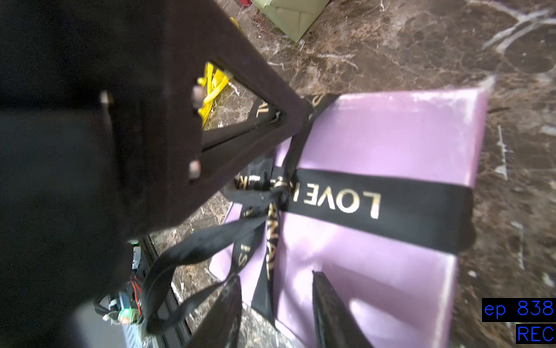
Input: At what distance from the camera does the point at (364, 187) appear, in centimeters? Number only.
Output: 9
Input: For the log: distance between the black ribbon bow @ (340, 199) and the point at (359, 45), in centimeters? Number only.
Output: 18
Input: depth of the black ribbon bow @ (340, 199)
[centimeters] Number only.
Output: 10
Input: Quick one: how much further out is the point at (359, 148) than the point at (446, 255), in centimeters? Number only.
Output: 3
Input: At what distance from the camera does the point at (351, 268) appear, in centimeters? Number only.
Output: 9
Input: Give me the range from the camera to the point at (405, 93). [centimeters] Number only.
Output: 9
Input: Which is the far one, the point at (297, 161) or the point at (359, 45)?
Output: point at (359, 45)
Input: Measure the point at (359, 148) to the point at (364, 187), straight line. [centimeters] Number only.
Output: 2
